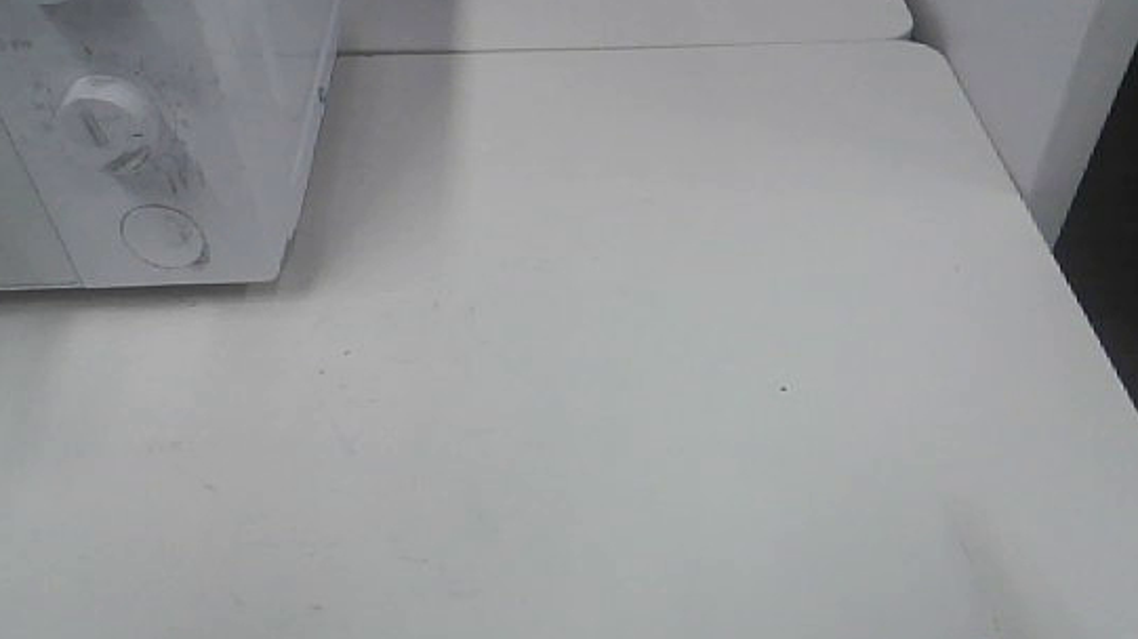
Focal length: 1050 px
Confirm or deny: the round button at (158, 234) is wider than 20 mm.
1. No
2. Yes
2
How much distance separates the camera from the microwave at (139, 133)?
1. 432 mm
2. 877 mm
1
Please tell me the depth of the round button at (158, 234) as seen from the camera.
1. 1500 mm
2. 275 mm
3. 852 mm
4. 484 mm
4
